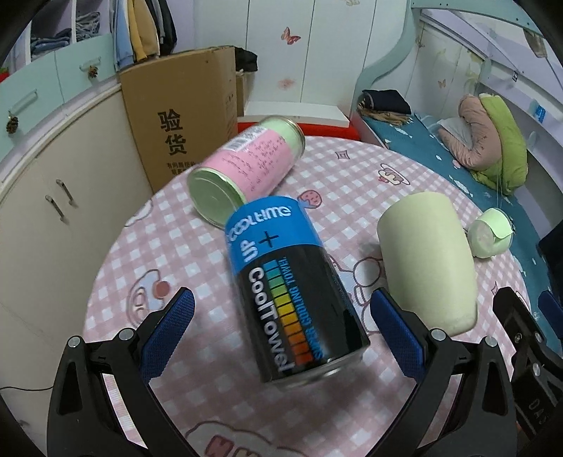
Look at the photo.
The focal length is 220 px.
From where the camera sits, does the spot at pixel 190,124 lie nearer than the spot at pixel 465,280? no
Estimate, in the real 3D scene, the distance from the spot at pixel 415,287 to the spot at pixel 247,207. Measure in inches. Leave out the unit. 4.9
Give the range difference of the spot at pixel 170,266 relative to the spot at pixel 270,322. Measure in inches. Leave out the unit. 3.1
Check which of the spot at pixel 415,287 and the spot at pixel 423,117 is farther from the camera. spot at pixel 423,117
distance from camera to the spot at pixel 247,207 in inches? Leave out the unit. 5.5
